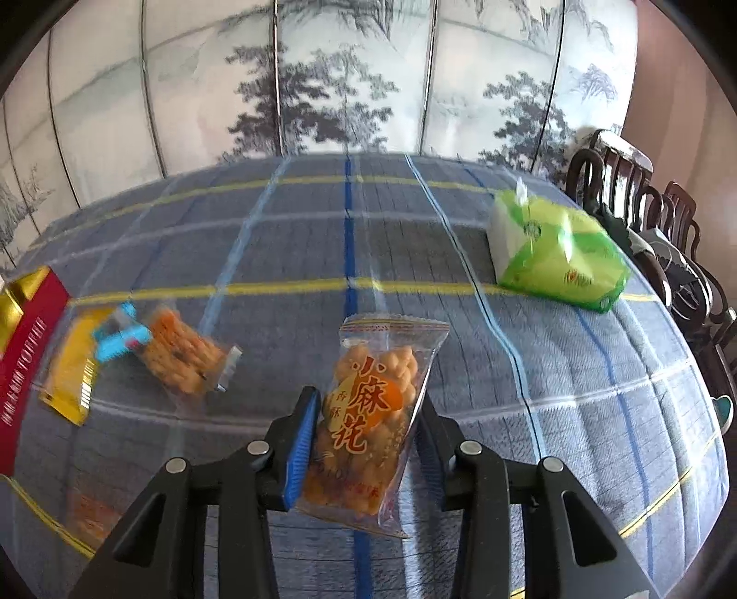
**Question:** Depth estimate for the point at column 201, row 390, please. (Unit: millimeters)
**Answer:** Roughly 136 millimeters

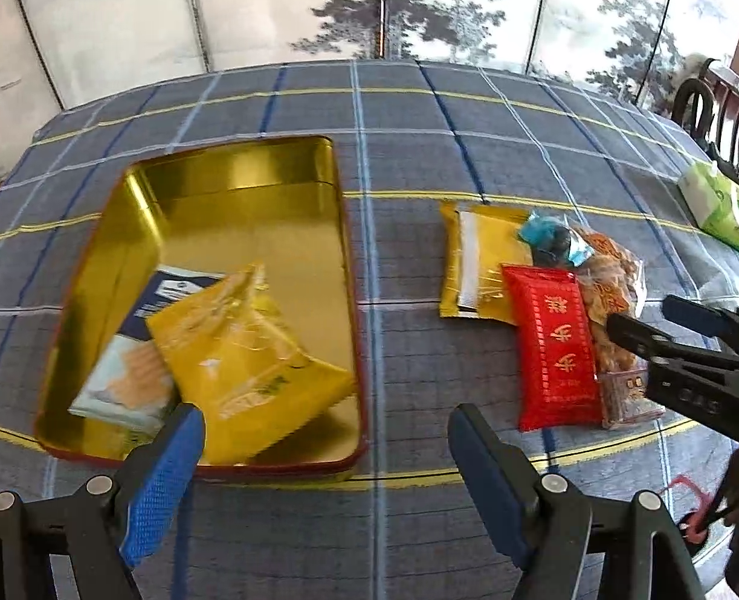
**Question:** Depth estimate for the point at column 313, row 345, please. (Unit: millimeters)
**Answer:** Roughly 218 millimeters

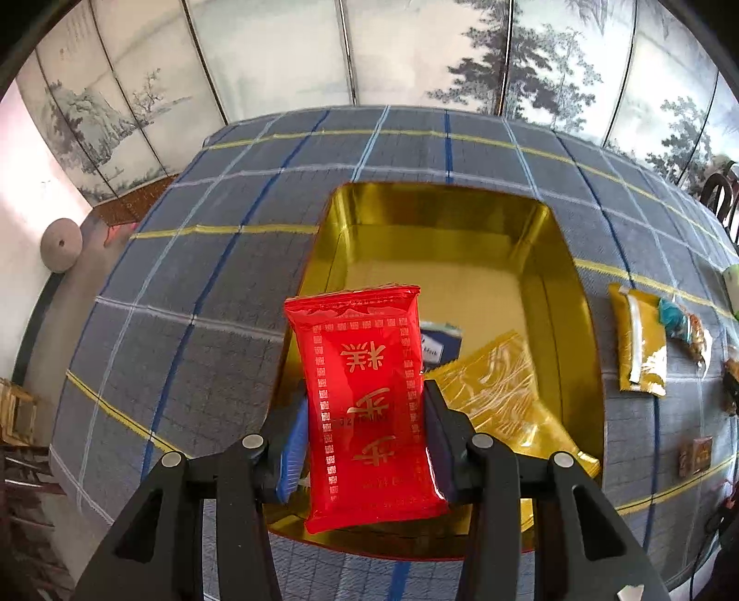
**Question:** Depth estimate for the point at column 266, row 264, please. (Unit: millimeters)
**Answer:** Roughly 233 millimeters

